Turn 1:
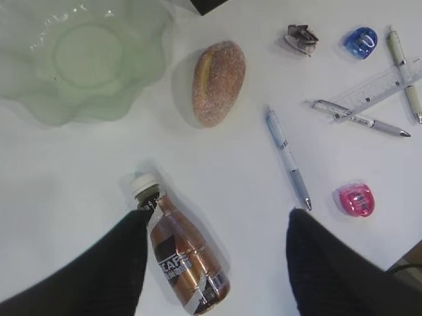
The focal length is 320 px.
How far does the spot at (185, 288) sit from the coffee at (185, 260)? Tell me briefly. I'd say 2.9 centimetres.
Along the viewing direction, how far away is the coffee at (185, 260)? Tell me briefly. It's roughly 35.0 centimetres from the lens.
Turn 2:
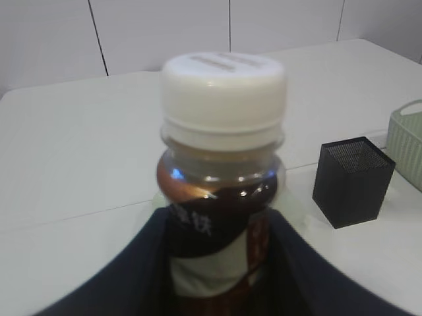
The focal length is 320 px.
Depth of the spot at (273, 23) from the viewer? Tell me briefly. It's about 107.5 centimetres away.
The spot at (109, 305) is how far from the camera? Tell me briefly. Somewhere near 6.4 centimetres.
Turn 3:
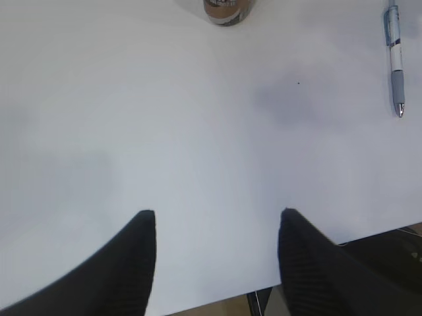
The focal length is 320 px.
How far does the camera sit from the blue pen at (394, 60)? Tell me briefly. Around 38.8 centimetres.
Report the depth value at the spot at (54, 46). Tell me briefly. 41.5 centimetres or so.
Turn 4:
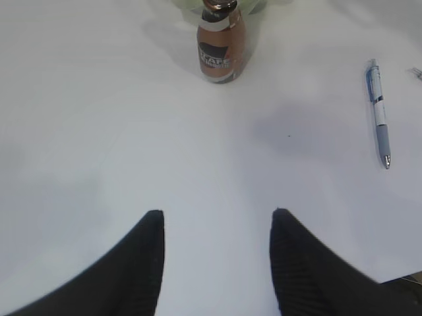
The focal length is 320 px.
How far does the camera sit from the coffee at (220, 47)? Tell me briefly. That's 35.8 centimetres.
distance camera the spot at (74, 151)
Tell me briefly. It's roughly 42.1 centimetres from the lens.
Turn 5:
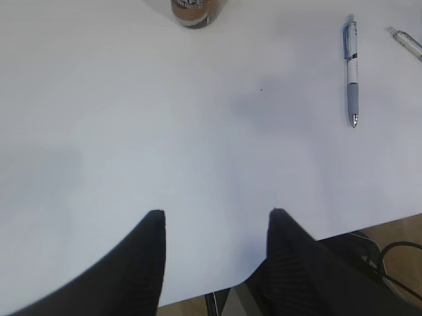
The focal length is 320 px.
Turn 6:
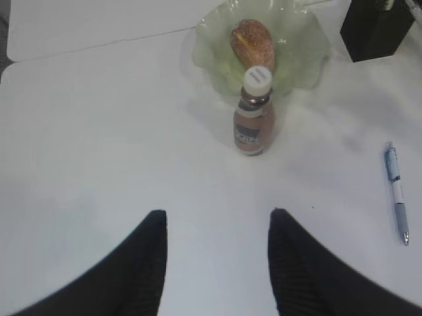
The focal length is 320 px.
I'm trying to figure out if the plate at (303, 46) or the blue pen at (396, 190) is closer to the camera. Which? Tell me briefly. the blue pen
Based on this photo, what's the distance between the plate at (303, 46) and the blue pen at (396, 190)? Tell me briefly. About 27.1 centimetres, straight-line.
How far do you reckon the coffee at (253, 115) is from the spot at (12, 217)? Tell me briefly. About 38.9 centimetres, straight-line.
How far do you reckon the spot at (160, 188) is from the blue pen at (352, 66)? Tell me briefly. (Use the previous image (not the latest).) Roughly 28.2 centimetres in a straight line.
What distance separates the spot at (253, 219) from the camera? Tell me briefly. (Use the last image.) 46.0 centimetres.
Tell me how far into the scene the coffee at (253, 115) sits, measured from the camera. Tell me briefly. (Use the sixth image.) Close to 40.5 centimetres.
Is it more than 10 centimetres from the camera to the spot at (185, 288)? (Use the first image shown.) yes
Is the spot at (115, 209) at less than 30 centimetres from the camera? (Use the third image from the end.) no
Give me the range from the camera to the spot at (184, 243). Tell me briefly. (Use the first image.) It's 35.6 centimetres away.
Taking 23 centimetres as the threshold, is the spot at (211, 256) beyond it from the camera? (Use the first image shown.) yes
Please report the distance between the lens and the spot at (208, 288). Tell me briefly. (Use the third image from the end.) It's 37.2 centimetres away.
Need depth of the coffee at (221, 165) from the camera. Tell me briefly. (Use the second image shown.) That's 8.0 centimetres.
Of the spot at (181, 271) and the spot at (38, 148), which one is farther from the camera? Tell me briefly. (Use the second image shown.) The spot at (38, 148) is the more distant one.
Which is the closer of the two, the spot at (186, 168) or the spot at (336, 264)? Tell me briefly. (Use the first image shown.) The spot at (336, 264) is nearer the lens.
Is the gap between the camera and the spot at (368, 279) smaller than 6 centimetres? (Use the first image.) no
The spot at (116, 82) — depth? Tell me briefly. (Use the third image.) Estimated at 40.5 centimetres.
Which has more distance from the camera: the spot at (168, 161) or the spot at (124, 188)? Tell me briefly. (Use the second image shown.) My answer is the spot at (124, 188).
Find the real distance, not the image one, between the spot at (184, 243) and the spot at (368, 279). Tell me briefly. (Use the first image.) They're about 29.8 centimetres apart.
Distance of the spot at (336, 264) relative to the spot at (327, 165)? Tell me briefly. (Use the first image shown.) Somewhere around 37.5 centimetres.
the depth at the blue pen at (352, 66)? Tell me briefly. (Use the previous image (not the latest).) The blue pen at (352, 66) sits about 40.9 centimetres away.
